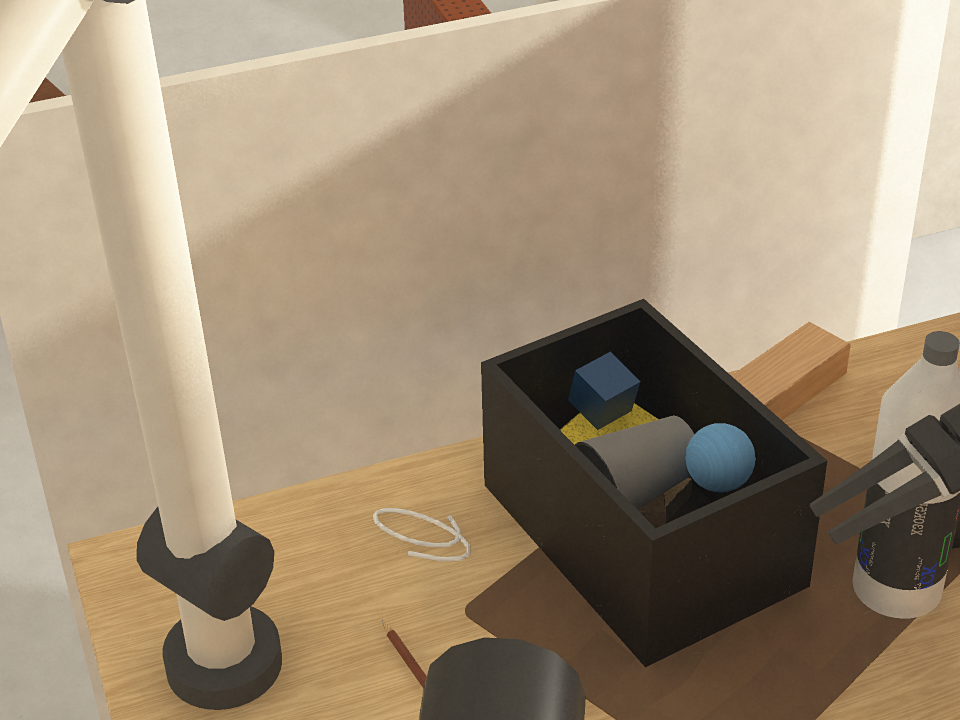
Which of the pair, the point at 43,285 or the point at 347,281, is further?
the point at 347,281

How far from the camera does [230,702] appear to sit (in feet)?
5.311

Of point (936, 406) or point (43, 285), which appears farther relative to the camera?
point (43, 285)

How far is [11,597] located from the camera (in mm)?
2949

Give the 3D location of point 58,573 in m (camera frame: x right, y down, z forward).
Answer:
(-0.728, 0.369, 2.990)

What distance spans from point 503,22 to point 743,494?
22.53 inches

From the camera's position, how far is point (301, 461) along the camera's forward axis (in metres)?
2.085

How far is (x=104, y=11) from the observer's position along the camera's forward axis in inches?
46.76

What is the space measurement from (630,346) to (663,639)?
342 mm

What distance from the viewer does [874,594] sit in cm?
169.2

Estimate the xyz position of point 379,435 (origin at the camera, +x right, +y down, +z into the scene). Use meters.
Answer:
(-0.122, 0.092, 2.104)

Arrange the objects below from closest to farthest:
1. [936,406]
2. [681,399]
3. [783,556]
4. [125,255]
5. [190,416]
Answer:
[125,255]
[190,416]
[936,406]
[783,556]
[681,399]

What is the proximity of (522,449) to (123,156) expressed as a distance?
609 millimetres

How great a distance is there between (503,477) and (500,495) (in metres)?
0.032

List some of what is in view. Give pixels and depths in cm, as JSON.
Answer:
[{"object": "block", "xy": [795, 369], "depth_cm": 192.6}, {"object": "bottle", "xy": [924, 532], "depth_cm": 162.1}]

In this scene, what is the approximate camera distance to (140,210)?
1.293 meters

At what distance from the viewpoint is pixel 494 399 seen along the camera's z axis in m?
1.752

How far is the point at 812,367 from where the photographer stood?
1928 millimetres
